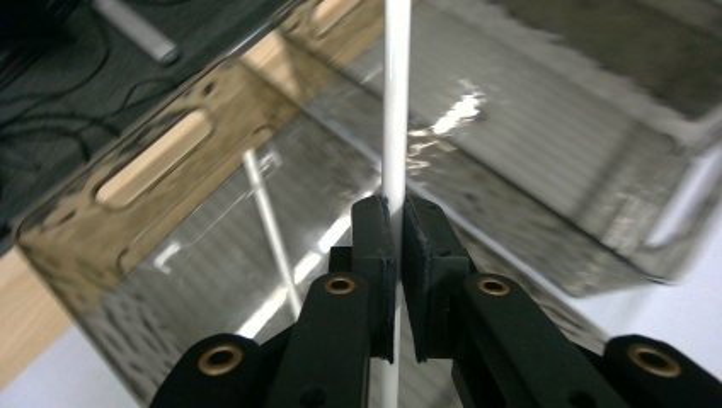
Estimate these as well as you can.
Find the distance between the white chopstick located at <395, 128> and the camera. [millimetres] Approx. 92mm.
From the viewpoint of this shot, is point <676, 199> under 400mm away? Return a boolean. True
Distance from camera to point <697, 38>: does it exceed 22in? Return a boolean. False
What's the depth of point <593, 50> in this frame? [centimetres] Approx. 27.2cm.
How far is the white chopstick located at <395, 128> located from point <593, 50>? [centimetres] Approx. 26.1cm.
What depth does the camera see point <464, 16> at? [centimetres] Approx. 31.7cm.
